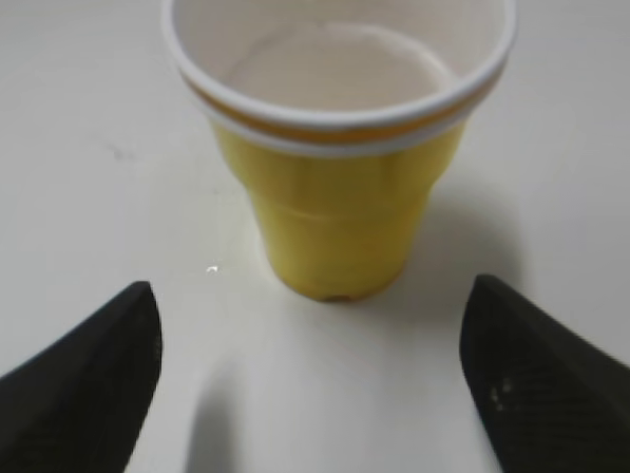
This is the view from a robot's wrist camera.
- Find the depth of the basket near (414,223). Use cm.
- This photo doesn't show any basket.
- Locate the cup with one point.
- (338,192)
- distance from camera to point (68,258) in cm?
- Estimated at 16.7 cm.
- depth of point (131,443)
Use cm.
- Estimated at 10.7 cm.
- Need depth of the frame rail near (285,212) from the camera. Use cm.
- No frame rail in view, so I can't say.
